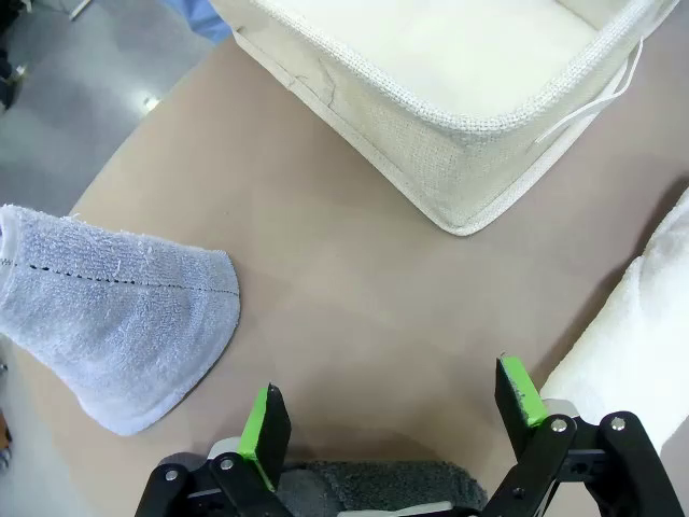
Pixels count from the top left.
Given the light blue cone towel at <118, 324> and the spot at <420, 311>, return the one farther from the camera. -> The spot at <420, 311>.
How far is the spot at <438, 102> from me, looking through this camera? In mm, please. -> 251mm.
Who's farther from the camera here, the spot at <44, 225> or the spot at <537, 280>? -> The spot at <537, 280>.
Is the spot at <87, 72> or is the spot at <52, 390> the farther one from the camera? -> The spot at <87, 72>.
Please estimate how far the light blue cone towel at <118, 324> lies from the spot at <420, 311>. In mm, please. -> 178mm.
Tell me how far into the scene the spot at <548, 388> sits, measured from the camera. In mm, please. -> 179mm.
